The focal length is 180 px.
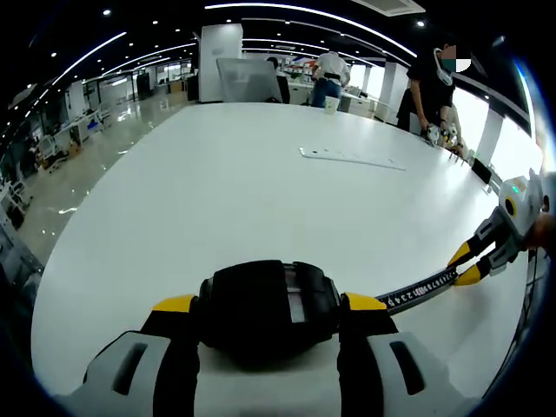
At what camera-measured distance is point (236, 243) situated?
0.653 feet

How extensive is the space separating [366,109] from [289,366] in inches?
147.58

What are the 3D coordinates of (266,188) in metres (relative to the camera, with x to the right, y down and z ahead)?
(-0.012, -0.034, 0.278)

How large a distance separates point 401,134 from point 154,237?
1.16 meters

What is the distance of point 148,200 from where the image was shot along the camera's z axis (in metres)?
0.24

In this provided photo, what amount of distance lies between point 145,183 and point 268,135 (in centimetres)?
32.3

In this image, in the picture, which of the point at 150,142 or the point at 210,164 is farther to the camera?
the point at 150,142

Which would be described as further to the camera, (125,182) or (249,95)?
(249,95)

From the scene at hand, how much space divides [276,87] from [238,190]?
3.680 feet

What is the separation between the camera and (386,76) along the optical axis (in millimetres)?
3684

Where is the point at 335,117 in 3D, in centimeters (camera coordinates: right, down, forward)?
(28.3, -42.2, 72.6)

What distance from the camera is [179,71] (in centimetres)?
372.1

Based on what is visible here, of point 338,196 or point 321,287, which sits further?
point 338,196

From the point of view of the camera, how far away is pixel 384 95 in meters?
4.09

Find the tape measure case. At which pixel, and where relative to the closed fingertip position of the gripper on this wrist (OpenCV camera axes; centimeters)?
(270,304), offset (-0.5, -1.7, -4.2)

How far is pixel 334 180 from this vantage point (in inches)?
12.29

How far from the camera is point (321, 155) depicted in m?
0.39

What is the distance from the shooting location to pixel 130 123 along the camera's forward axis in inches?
109.02
